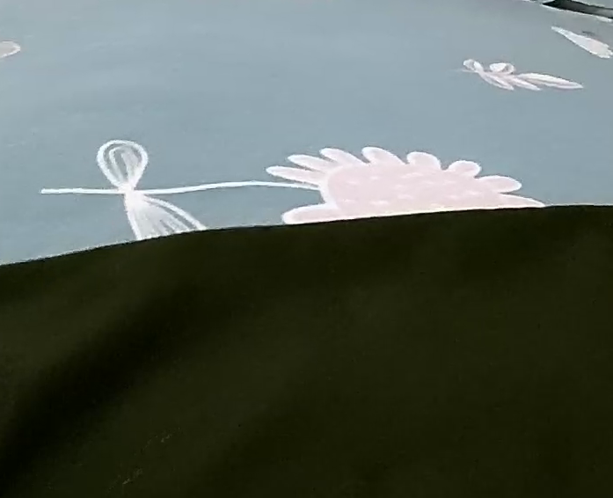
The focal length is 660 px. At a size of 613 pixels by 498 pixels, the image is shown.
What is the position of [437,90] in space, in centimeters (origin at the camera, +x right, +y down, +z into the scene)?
(9.9, -12.8, 50.3)

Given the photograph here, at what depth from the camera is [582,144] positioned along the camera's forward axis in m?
0.447

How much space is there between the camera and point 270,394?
200 millimetres

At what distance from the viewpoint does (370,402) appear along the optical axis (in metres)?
0.201

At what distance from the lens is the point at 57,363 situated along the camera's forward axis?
0.195 m

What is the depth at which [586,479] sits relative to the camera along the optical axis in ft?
0.590

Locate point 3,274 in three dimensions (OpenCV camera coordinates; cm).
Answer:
(-11.1, 0.5, 22.0)

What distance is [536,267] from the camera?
27.4 centimetres

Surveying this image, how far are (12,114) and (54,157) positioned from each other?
0.286 feet

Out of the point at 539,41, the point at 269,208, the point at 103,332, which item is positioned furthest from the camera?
the point at 539,41

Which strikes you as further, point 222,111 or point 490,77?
point 490,77

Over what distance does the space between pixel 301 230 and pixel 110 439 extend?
0.396 feet

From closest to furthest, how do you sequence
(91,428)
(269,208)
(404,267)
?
(91,428) < (404,267) < (269,208)

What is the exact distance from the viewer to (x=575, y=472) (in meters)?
0.182

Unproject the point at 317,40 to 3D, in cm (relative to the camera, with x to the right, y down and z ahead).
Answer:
(0.5, -19.8, 59.8)

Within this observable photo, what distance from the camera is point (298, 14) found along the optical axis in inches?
26.92

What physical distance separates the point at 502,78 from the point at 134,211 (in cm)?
39.0

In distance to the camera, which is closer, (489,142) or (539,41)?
(489,142)

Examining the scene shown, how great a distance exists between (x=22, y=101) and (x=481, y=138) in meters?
0.316

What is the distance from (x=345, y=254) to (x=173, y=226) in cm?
8.2

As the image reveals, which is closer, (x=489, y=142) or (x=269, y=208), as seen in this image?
(x=269, y=208)

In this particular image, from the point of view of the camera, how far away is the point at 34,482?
0.532 ft

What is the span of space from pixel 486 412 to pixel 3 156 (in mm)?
298
